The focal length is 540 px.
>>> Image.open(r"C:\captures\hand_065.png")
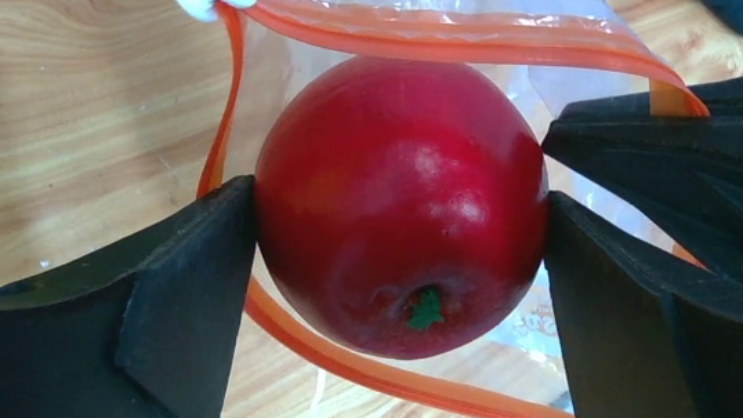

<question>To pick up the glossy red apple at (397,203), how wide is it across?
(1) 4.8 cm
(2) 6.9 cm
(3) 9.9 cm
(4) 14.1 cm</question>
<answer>2</answer>
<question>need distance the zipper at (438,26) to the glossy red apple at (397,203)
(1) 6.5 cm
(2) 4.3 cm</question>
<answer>2</answer>
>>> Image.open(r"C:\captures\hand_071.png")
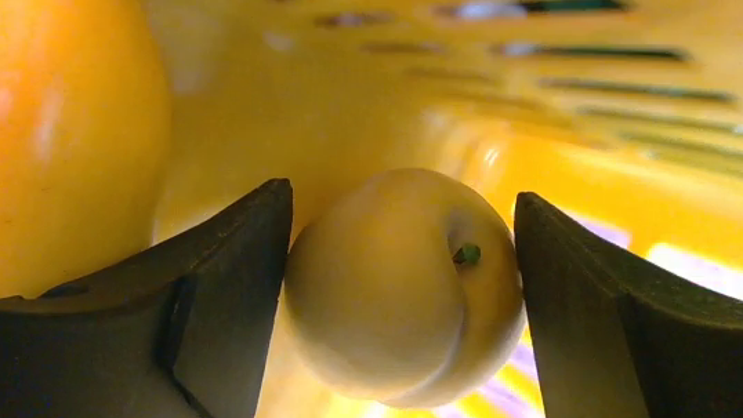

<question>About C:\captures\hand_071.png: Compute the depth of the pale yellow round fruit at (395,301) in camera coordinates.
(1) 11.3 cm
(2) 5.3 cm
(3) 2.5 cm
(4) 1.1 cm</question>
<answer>1</answer>
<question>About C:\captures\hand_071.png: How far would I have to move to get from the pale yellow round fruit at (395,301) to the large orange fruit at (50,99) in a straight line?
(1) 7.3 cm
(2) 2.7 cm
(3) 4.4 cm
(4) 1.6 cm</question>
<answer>1</answer>
